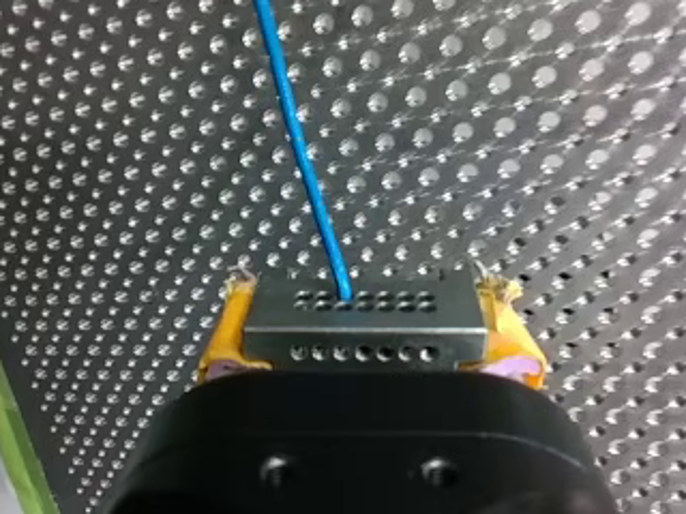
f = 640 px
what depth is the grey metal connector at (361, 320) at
0.122 metres
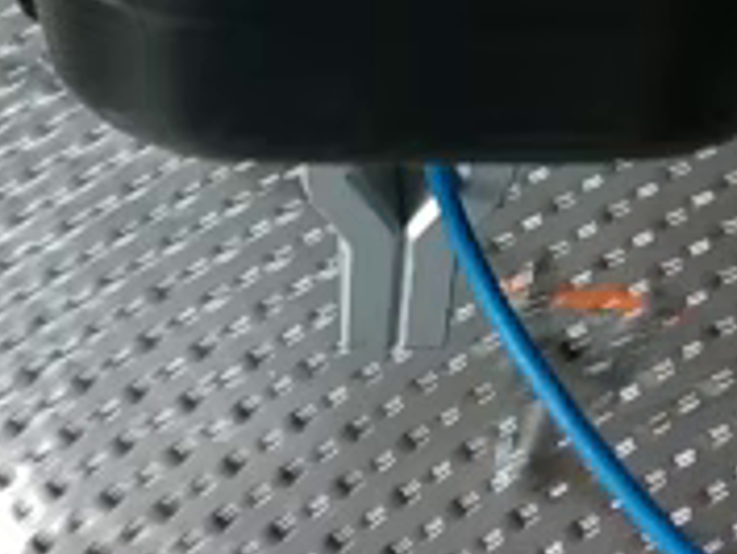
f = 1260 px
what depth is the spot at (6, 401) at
0.452 metres
